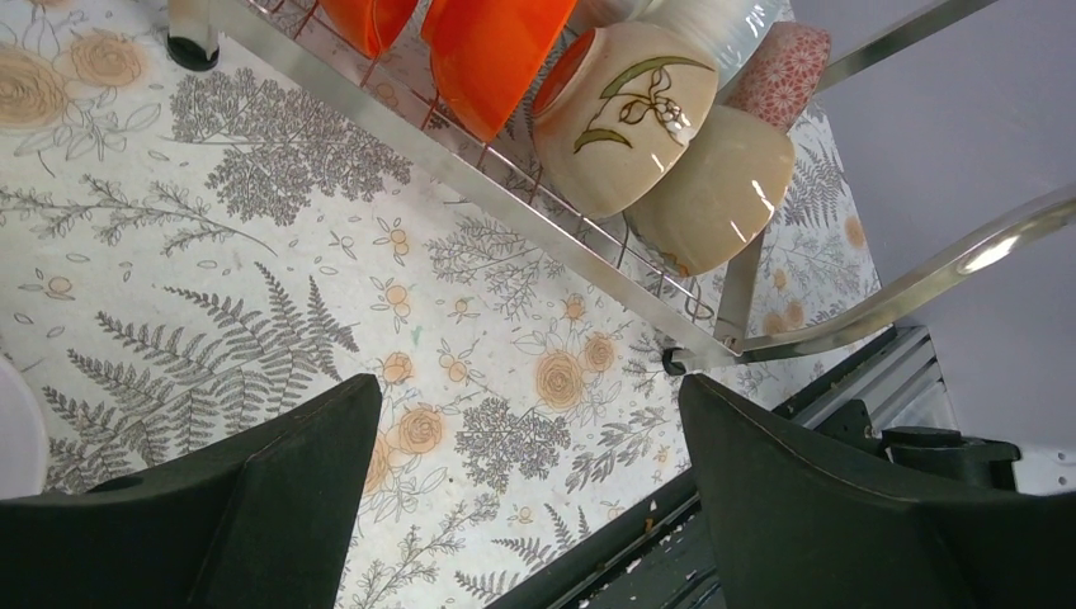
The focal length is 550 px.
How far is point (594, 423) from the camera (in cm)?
39.3
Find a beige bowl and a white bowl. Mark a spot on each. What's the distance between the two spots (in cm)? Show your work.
Beige bowl: at (629, 88), depth ≈ 27.6 cm
White bowl: at (32, 449), depth ≈ 19.5 cm
Difference in the image plane ≈ 28.0 cm
Depth difference = 27.6 - 19.5 = 8.1 cm
Total distance = sqrt(difference in the image plane^2 + depth difference^2) = sqrt(28.0^2 + 8.1^2) = 29.1 cm
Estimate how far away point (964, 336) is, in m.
0.673
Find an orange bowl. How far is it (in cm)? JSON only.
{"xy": [491, 37], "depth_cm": 25.9}
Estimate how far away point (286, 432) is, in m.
0.098
